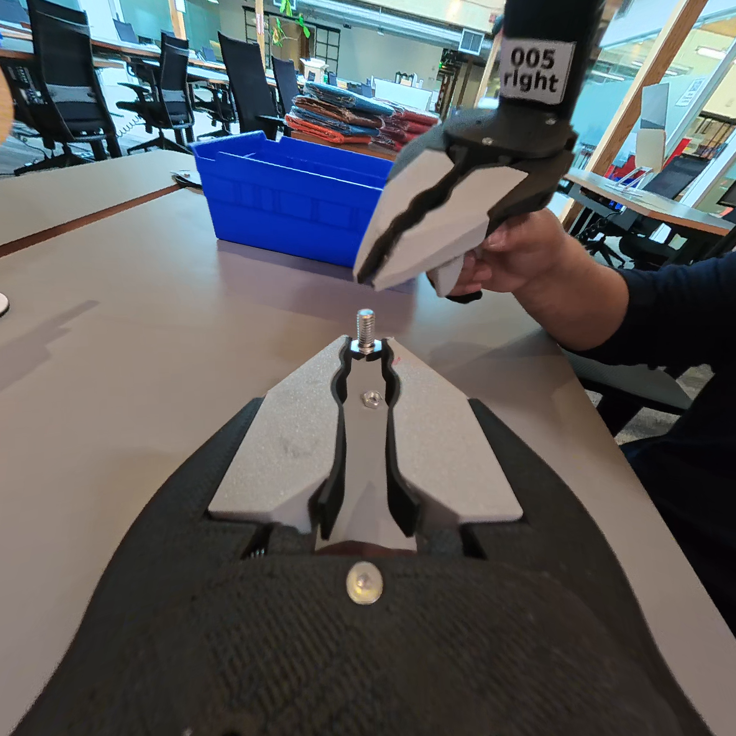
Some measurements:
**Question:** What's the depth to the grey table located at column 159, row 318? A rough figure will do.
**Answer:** Around 27 centimeters

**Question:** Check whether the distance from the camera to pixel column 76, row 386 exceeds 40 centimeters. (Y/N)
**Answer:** N

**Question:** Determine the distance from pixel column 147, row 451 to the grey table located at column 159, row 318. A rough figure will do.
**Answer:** Around 14 centimeters

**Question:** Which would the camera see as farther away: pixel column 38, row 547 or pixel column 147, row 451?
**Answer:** Pixel column 147, row 451

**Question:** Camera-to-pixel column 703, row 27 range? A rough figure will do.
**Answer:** Around 366 centimeters

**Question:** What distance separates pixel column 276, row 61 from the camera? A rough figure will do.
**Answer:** Around 216 centimeters

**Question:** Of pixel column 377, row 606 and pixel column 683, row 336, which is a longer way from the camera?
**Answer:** Pixel column 683, row 336

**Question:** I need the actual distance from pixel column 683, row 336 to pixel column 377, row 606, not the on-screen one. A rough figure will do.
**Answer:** Around 41 centimeters

